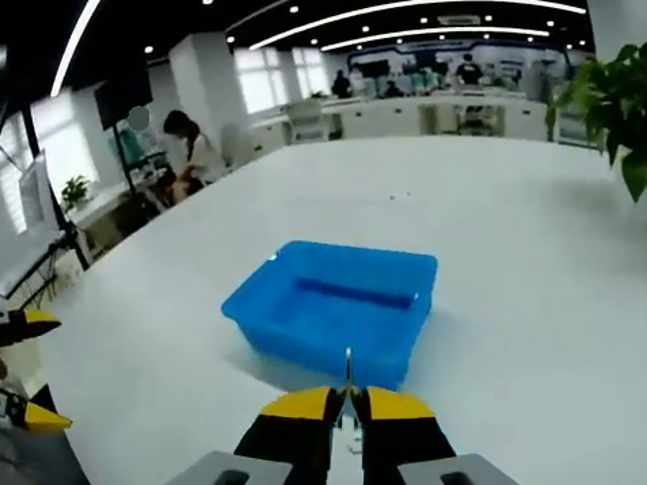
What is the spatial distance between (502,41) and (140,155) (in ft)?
18.636

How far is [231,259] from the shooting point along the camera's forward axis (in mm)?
431

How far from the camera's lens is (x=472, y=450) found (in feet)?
0.439

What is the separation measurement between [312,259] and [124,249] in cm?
57.9

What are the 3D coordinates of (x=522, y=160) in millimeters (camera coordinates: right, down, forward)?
(492, -211, 569)

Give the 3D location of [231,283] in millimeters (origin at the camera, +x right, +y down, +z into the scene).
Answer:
(-126, 55, 373)

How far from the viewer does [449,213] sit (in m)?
0.413

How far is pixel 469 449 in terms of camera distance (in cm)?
13.5

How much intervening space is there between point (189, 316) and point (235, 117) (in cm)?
447.4

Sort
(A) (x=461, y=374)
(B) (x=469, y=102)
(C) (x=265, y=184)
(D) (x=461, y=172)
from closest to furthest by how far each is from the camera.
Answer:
(A) (x=461, y=374) → (D) (x=461, y=172) → (C) (x=265, y=184) → (B) (x=469, y=102)

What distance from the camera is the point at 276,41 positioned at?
16.309 ft

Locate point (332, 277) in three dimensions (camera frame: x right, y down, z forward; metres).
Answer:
(0.010, 0.038, 0.310)

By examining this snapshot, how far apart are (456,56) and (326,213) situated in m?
5.645

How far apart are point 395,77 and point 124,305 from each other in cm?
567.7

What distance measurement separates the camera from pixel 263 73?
5.004m

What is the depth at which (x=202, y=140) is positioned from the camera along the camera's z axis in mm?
1993

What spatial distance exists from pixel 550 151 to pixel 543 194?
373 millimetres

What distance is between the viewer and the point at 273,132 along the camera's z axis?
321.8 centimetres

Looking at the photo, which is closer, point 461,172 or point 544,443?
point 544,443

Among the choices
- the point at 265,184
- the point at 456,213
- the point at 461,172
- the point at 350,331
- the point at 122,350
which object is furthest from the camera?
the point at 265,184

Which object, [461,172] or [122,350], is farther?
[461,172]

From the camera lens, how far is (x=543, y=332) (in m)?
0.192

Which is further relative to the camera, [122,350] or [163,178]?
[163,178]
